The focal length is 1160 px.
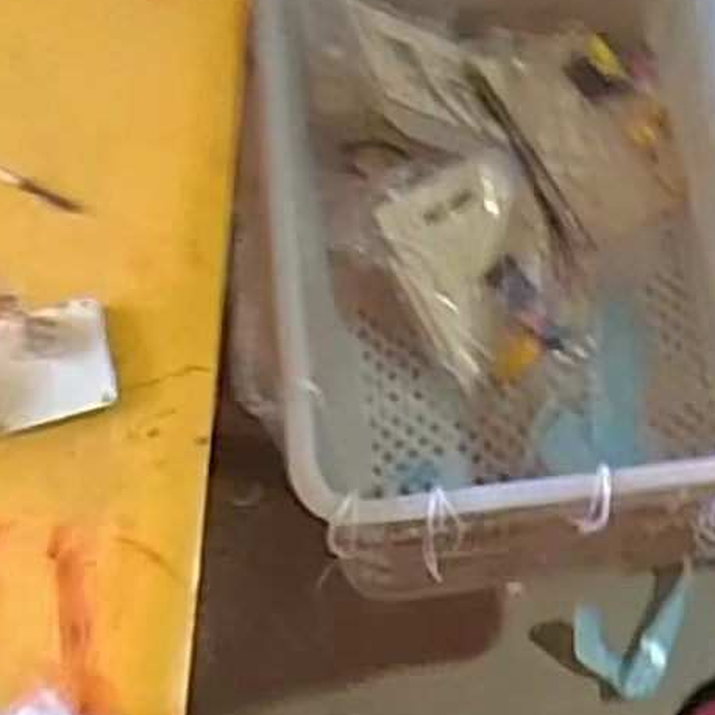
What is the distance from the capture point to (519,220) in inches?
44.08

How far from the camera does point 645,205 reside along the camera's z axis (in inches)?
46.46

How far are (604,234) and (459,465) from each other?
283 millimetres

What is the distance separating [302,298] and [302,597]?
15.06 inches

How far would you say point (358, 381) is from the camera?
3.837ft

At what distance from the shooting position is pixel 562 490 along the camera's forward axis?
0.772 m

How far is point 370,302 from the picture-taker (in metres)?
1.162

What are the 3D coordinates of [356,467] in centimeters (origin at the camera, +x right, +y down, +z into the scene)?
(0.2, 10.6, 113.6)

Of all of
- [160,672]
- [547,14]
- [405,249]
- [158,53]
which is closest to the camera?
[160,672]

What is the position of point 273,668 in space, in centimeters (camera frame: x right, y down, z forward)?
(-8.8, 34.7, 133.1)

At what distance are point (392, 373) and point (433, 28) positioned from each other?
1.175 feet

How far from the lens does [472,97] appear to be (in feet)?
3.734

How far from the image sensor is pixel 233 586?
1.340 metres

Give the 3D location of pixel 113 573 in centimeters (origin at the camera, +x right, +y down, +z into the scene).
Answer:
(-13.7, 12.4, 70.0)

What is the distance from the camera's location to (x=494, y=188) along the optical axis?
1098mm

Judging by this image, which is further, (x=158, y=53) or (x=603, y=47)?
(x=603, y=47)

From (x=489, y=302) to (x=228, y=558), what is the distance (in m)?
0.451

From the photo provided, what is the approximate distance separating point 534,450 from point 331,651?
37.9 centimetres

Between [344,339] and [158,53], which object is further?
[344,339]

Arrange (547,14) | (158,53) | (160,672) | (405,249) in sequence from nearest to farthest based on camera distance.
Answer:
(160,672), (158,53), (405,249), (547,14)

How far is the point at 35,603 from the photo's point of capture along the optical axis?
697 mm

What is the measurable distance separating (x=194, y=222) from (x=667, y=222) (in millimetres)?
587

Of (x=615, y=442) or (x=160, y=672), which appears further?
(x=615, y=442)
